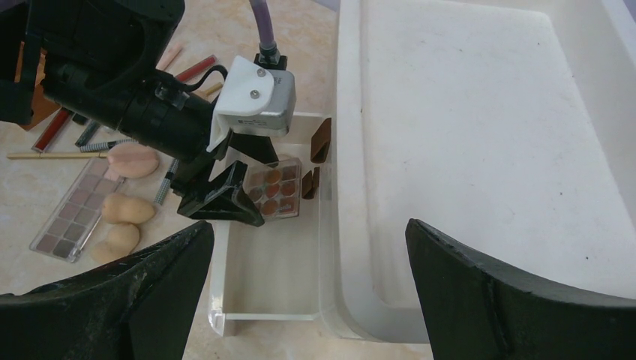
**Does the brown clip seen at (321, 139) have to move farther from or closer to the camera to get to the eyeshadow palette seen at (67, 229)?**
farther

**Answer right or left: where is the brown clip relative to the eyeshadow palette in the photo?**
right

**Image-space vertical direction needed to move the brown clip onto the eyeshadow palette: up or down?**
down

